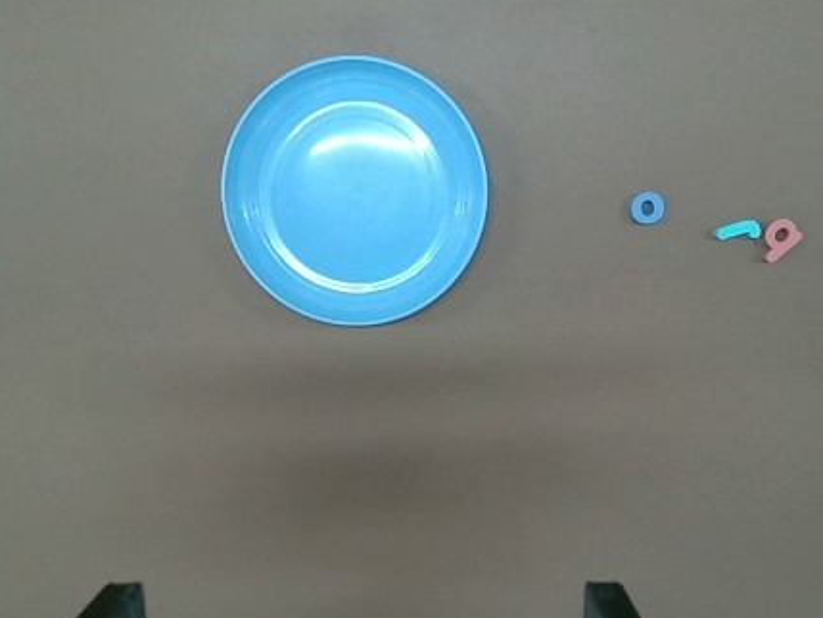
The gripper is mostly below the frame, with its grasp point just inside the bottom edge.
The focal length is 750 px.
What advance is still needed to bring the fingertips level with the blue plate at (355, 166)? 417 millimeters in the pointing direction.
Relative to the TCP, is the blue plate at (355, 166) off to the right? No
